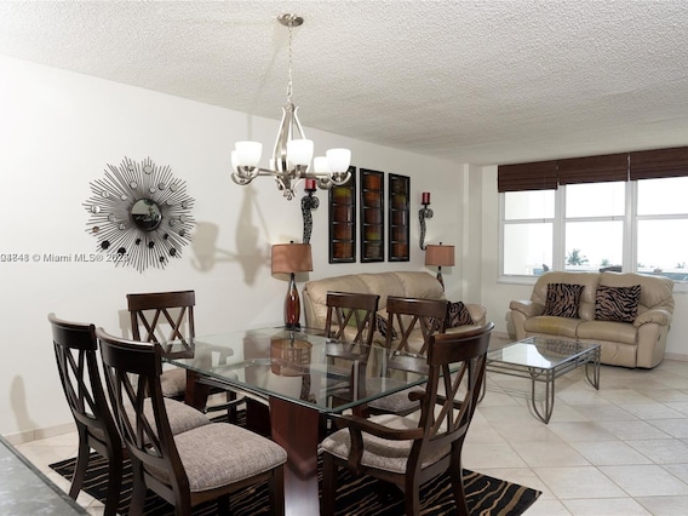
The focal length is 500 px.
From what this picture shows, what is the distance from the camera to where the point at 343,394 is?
6.80 ft

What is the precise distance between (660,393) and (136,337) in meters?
4.25

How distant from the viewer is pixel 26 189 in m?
3.21

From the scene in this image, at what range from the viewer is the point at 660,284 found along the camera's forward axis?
5366 millimetres

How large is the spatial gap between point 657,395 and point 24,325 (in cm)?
485

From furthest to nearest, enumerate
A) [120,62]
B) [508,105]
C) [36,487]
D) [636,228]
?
[636,228]
[508,105]
[120,62]
[36,487]

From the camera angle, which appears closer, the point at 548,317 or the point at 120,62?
the point at 120,62

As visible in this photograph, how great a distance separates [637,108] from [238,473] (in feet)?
13.1

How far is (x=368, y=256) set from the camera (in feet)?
18.3

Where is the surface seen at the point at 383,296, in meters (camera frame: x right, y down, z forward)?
(0.40, 0.39, 5.08)

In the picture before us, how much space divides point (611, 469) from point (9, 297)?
373 centimetres

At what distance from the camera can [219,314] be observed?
13.7 feet

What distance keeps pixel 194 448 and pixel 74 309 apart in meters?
1.92

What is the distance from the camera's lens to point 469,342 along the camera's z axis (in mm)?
1853

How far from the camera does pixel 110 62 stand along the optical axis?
10.4 feet

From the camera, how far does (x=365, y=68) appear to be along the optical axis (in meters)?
3.17

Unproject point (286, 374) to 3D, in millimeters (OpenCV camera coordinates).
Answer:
(-266, 543, 2350)

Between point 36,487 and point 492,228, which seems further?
point 492,228

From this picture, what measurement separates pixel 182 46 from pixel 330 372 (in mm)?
1999

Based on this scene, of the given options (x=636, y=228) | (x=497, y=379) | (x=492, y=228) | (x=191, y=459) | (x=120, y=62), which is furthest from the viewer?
(x=492, y=228)

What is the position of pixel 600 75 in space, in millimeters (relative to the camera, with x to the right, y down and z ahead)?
(1675, -1191, 3240)

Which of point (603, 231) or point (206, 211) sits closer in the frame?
point (206, 211)

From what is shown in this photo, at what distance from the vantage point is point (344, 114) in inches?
170
